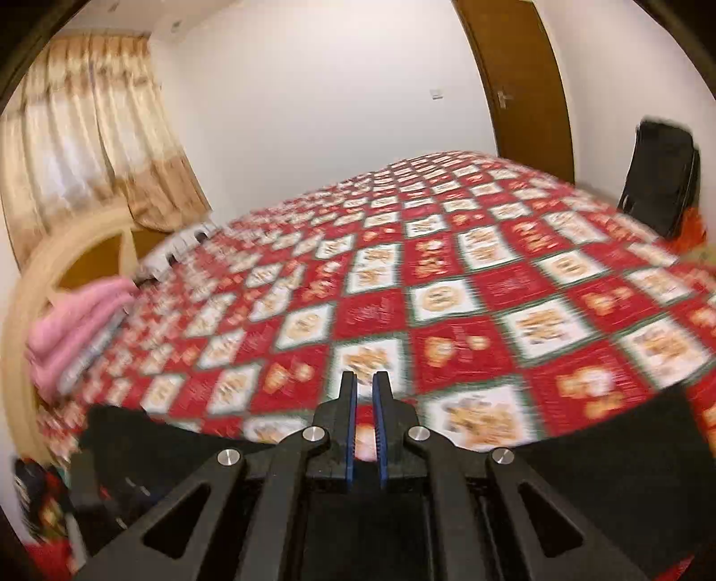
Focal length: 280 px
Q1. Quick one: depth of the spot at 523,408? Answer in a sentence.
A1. Along the camera's viewing axis, the spot at 523,408 is 0.175 meters out.

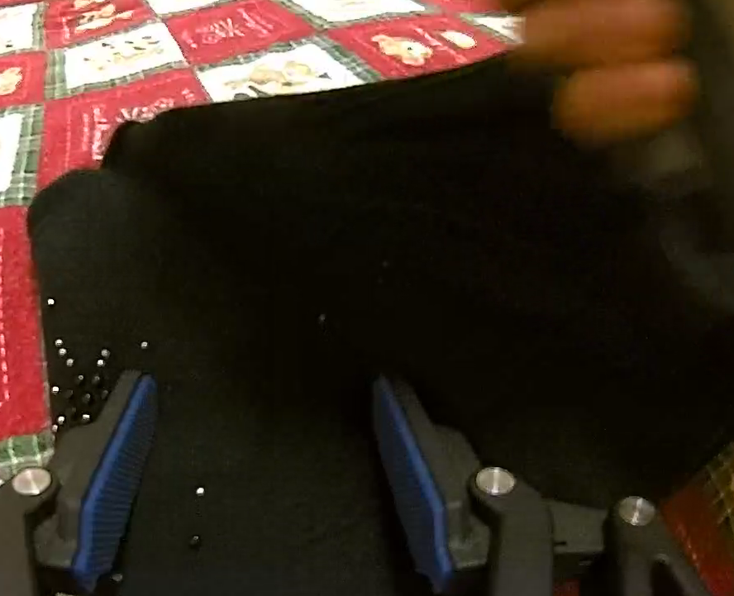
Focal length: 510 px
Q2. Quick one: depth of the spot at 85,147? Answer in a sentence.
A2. Along the camera's viewing axis, the spot at 85,147 is 0.182 meters out.

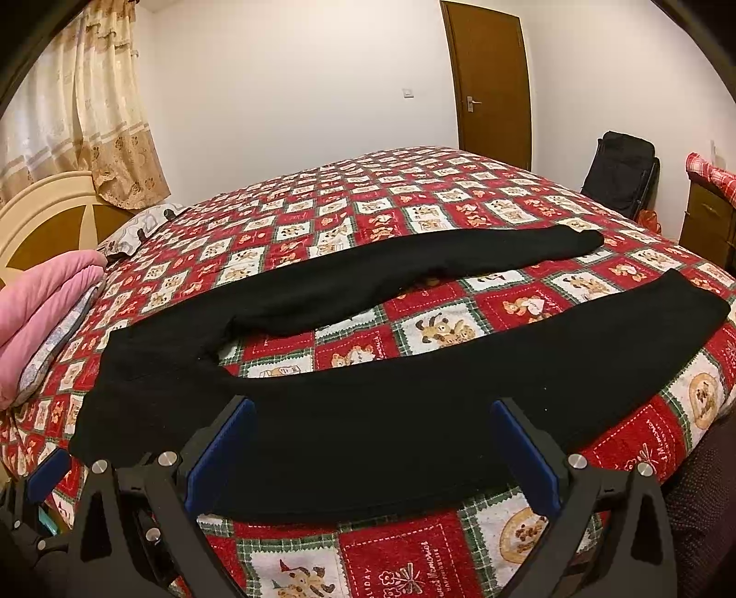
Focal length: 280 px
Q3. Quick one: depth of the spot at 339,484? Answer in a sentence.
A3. Along the camera's viewing axis, the spot at 339,484 is 0.172 meters out.

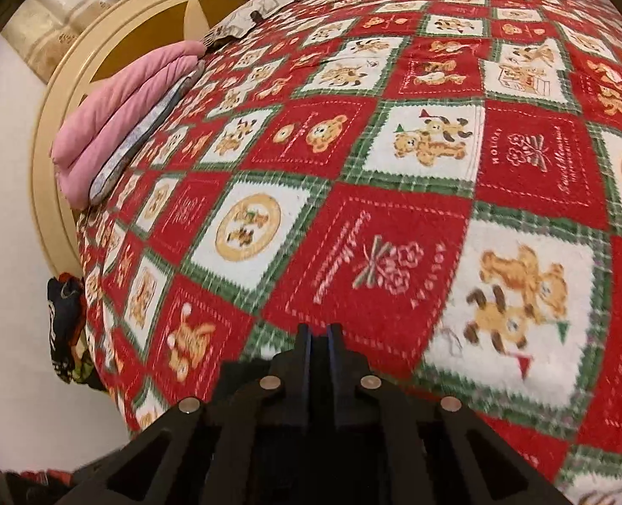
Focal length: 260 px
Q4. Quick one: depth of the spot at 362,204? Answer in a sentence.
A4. Along the camera's viewing axis, the spot at 362,204 is 0.157 meters out.

